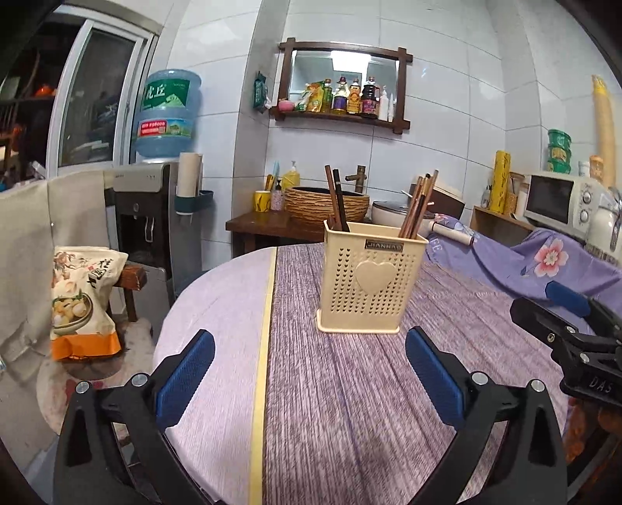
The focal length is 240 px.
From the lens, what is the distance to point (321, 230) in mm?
940

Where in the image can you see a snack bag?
[84, 303]

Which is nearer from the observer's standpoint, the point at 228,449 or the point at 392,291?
the point at 228,449

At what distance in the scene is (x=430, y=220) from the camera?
0.87m

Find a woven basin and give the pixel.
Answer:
[327,204]

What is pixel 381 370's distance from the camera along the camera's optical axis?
0.913 feet

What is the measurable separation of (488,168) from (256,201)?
4.643 ft

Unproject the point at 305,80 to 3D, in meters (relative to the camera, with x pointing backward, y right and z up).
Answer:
(-1.101, -0.031, 1.060)

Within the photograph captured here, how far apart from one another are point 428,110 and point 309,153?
2.493 feet

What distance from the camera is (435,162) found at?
115.4cm

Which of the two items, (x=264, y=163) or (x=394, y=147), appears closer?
(x=394, y=147)

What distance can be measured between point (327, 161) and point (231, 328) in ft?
3.76

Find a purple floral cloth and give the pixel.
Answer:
(544, 264)

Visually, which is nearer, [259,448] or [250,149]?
[259,448]

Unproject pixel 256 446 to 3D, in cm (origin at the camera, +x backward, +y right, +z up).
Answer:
(-16.6, -5.0, -17.1)

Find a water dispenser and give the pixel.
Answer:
[156,218]

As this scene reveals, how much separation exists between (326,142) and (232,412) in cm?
131.2

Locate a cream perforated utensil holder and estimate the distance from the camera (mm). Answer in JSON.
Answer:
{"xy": [371, 280], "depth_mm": 316}

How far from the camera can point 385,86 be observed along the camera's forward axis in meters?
1.05

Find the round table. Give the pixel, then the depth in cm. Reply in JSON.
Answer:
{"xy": [350, 389], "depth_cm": 24.7}

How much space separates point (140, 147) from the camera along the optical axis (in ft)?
2.31

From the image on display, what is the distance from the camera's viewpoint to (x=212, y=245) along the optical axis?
107.4cm

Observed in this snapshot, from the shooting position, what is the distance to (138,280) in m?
0.41
